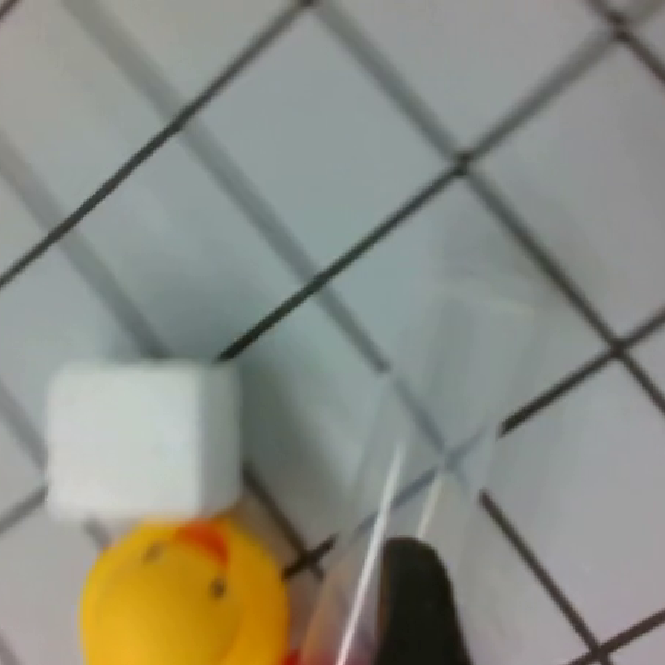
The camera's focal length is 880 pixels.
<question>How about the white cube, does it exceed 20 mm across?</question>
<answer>yep</answer>
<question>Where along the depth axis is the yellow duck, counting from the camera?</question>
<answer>The yellow duck sits 200 mm from the camera.</answer>
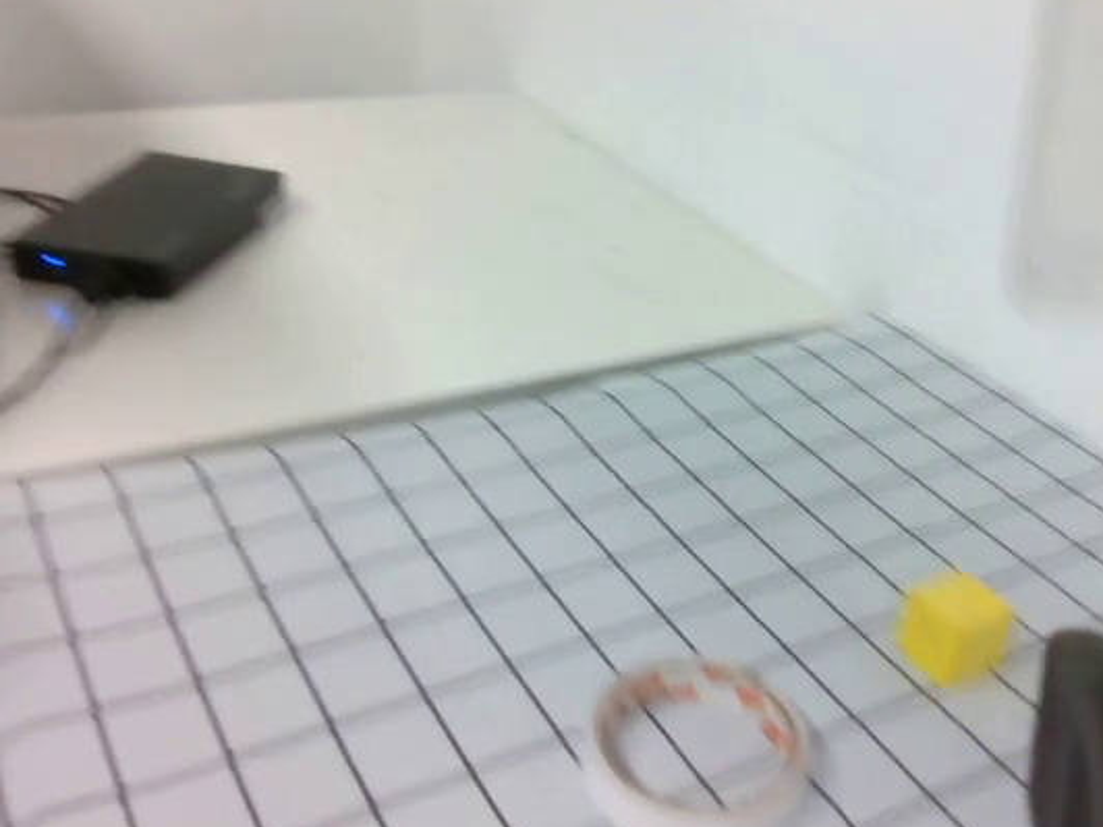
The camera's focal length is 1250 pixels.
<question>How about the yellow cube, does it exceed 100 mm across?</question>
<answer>nope</answer>
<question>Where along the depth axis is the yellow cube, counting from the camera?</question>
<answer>The yellow cube sits 561 mm from the camera.</answer>
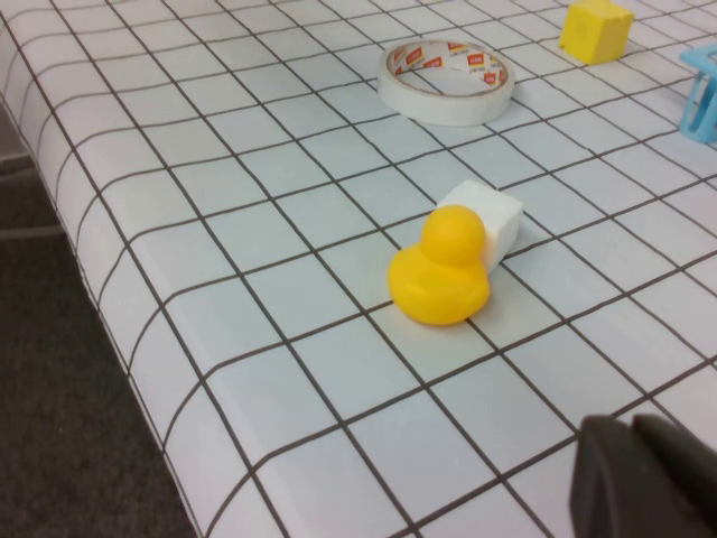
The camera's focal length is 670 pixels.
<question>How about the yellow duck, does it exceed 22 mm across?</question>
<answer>yep</answer>
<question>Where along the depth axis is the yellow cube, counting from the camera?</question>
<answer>The yellow cube sits 505 mm from the camera.</answer>
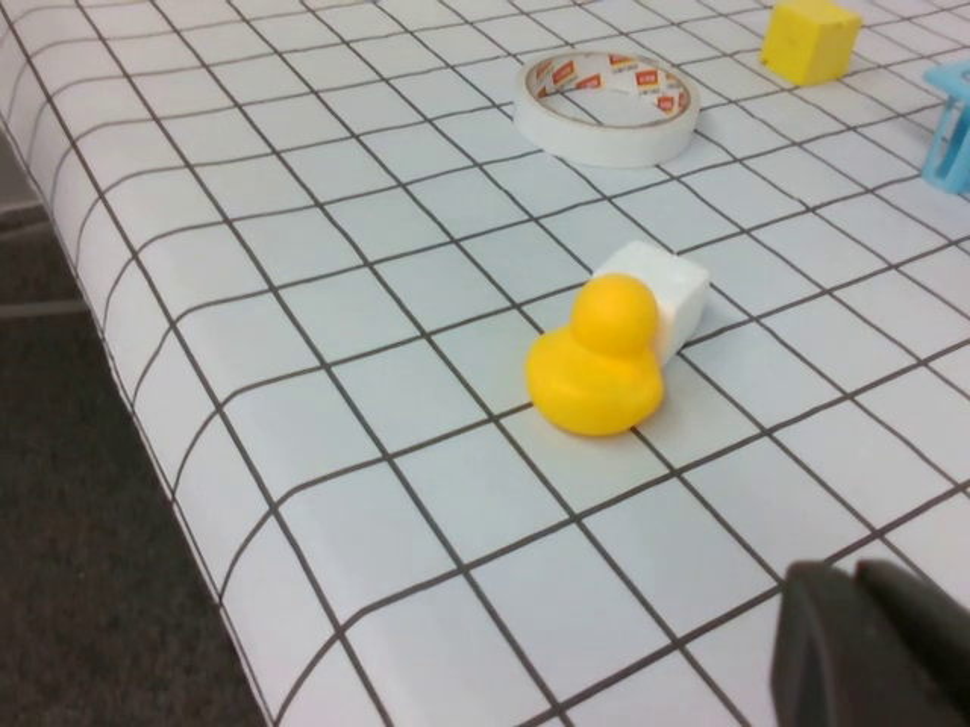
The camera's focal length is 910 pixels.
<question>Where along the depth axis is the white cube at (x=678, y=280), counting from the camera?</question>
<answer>The white cube at (x=678, y=280) sits 317 mm from the camera.</answer>
